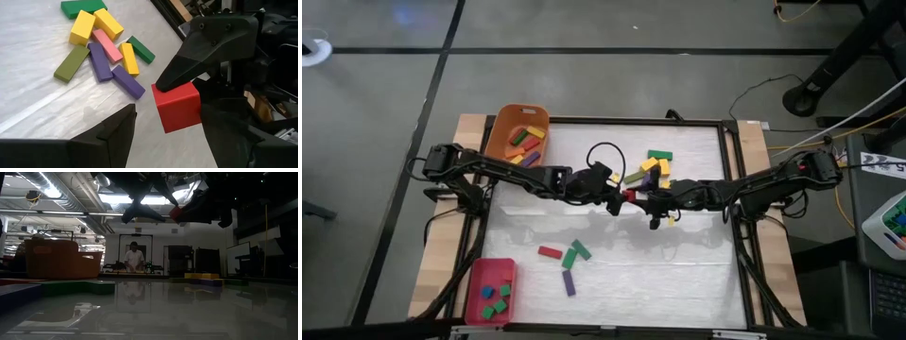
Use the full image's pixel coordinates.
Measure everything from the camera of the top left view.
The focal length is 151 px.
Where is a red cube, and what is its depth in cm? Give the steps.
Location: (177, 107)
Edges: (157, 109), (199, 97)
Apparent size = sqrt((199 - 157)^2 + (109 - 97)^2) = 44 px
Physical size ≈ 3.1 cm
Depth = focal length * physical size / apparent size = 151 * 3.1 / 44 = 10.6 cm
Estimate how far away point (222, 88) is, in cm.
16.0
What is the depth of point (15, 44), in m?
0.228
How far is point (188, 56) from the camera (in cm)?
12.7
